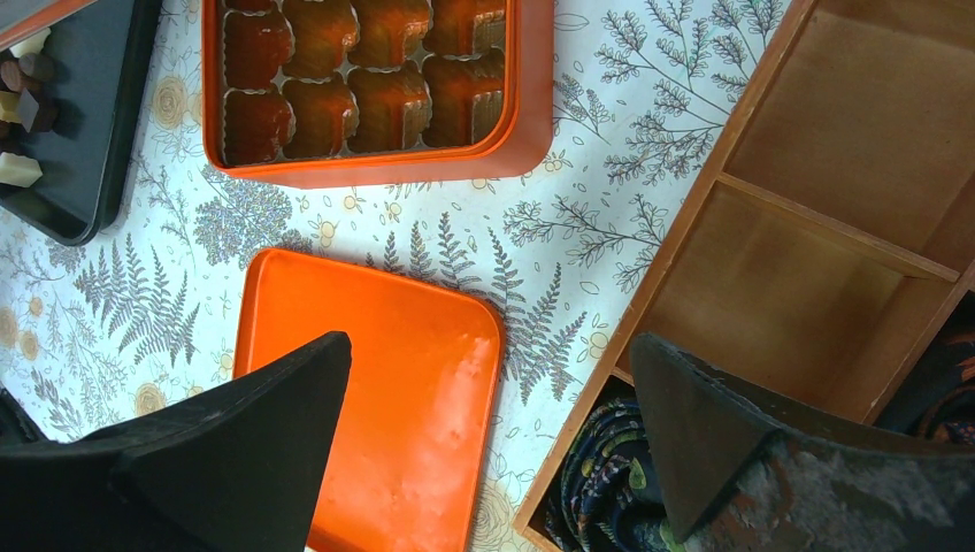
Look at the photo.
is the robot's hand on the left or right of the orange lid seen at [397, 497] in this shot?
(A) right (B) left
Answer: (A) right
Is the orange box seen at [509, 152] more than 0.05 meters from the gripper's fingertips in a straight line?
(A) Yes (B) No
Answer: (A) Yes
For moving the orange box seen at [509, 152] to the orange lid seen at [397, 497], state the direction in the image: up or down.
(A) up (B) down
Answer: (B) down
